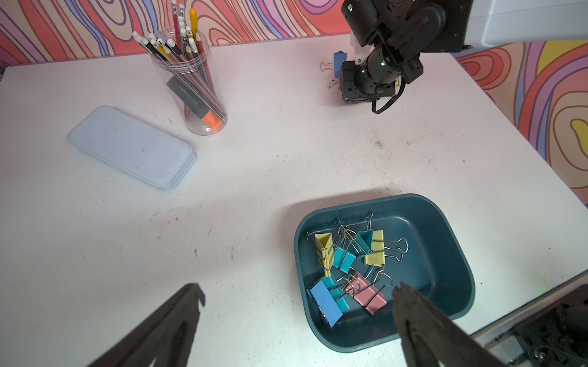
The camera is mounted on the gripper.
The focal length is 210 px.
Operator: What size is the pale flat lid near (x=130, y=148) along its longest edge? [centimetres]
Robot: 20.5 centimetres
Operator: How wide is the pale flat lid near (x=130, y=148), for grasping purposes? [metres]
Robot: 0.092 metres
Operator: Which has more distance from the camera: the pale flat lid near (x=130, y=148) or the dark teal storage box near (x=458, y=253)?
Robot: the pale flat lid
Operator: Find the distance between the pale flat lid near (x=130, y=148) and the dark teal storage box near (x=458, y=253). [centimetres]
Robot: 54.9 centimetres
